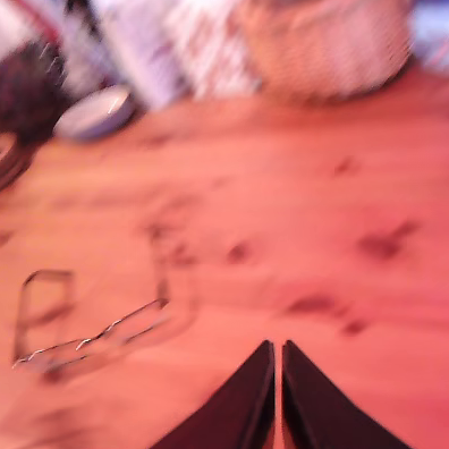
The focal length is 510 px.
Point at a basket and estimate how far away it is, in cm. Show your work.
Pixel: (325, 39)
Edge pixels: (250, 52), (406, 26)
Span in pixels = √((406 - 250)² + (52 - 26)²) = 158 px
Real span ≈ 19.0 cm
Distance = focal length · real span / span in pixels = 510 · 19.0 / 158 = 61.3 cm
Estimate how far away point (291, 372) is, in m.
0.111
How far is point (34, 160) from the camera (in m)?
0.820
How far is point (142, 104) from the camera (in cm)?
85.6
